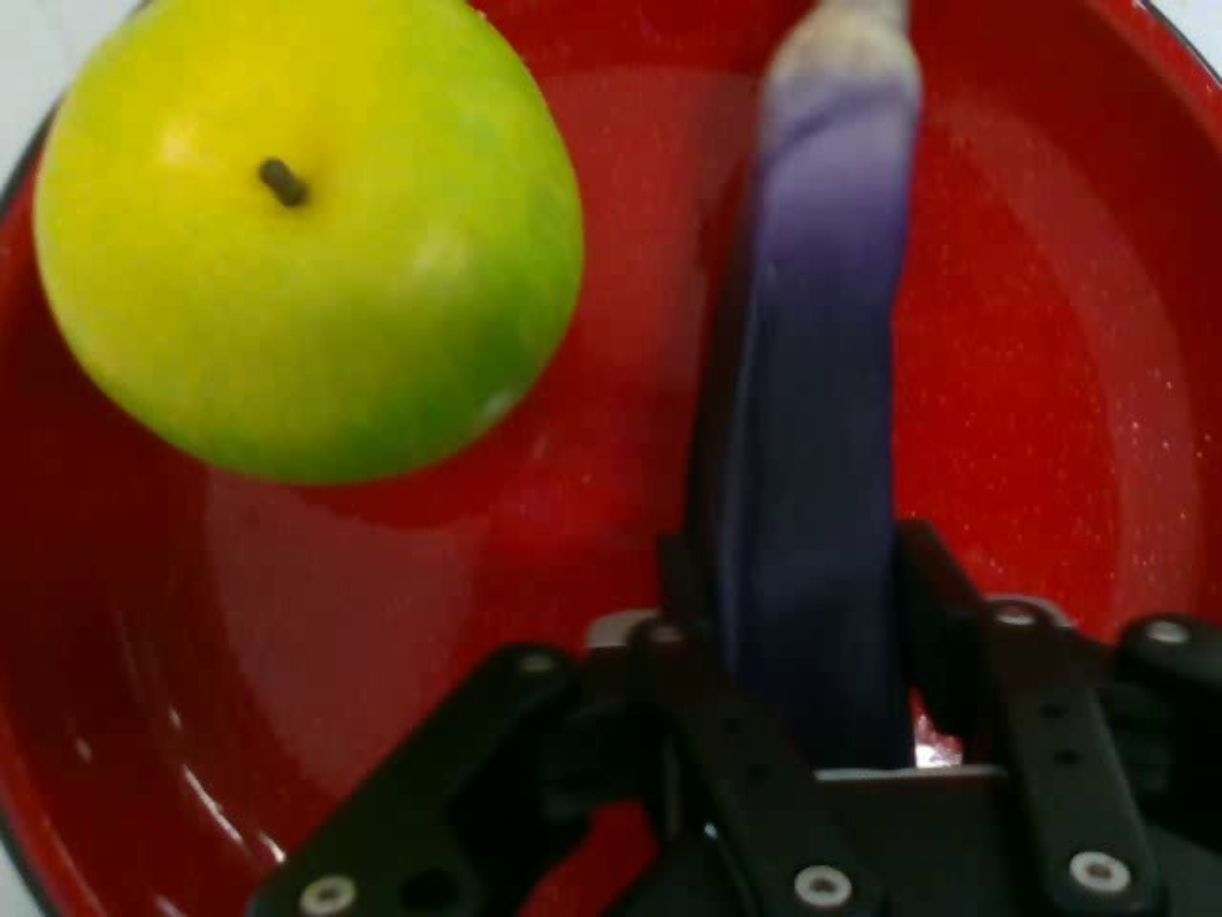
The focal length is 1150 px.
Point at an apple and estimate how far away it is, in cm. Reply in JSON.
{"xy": [308, 232], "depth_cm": 16.1}
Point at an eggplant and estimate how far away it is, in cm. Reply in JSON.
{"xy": [818, 476], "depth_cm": 18.1}
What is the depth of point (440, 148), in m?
0.17
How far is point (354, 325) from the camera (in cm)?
16.4
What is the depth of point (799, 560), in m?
0.18
